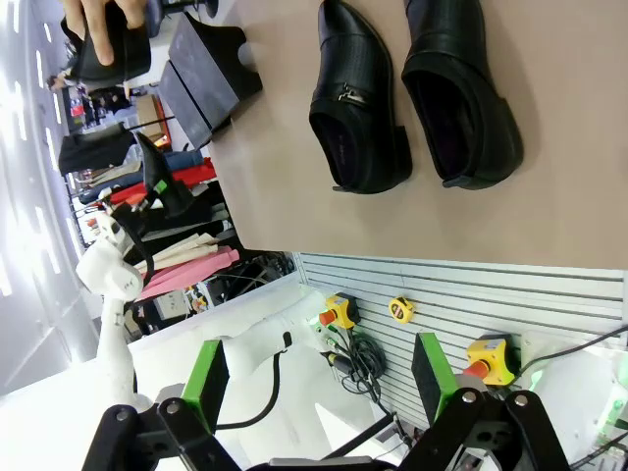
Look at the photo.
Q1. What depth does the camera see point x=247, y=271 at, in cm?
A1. 400.9

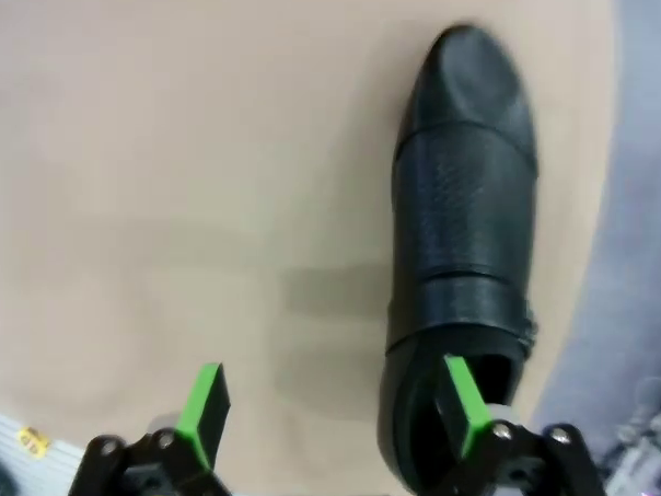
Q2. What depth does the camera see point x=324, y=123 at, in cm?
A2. 22.4

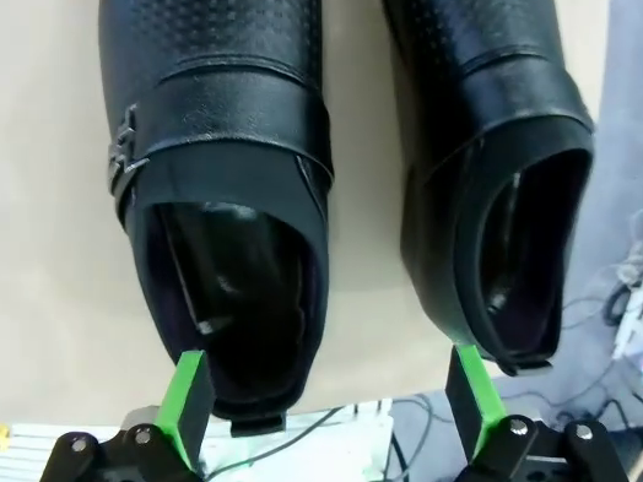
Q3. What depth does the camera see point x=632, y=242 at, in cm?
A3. 153.8

